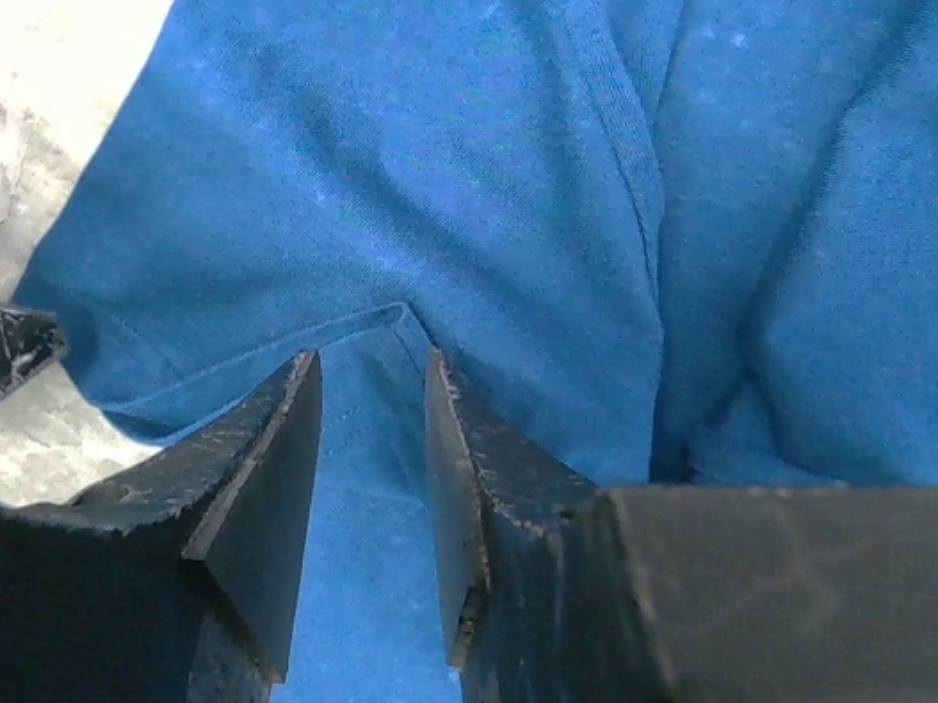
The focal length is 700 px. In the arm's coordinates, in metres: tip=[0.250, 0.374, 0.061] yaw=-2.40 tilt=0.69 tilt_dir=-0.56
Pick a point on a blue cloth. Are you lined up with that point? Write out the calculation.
Blue cloth: at (588, 125)
Spot straight below the gripper: (397, 332)
Offset right in the image: about 0.043 m
Offset up in the image: about 0.050 m
Image right, in the arm's axes = (cos(yaw), sin(yaw)) = (cos(-2.40), sin(-2.40)) = (-0.737, -0.675)
Image up, in the arm's axes = (-sin(yaw), cos(yaw)) = (0.675, -0.737)
Move = offset right * image right + offset up * image up = 0.043 * (-0.737, -0.675) + 0.050 * (0.675, -0.737) = (0.002, -0.066) m
Goal = tip + move = (0.250, 0.374) + (0.002, -0.066) = (0.252, 0.308) m
Length of the move = sqrt(0.002^2 + (-0.066)^2) = 0.066 m
Lined up (within 0.02 m)? 0.066 >= 0.02, so no
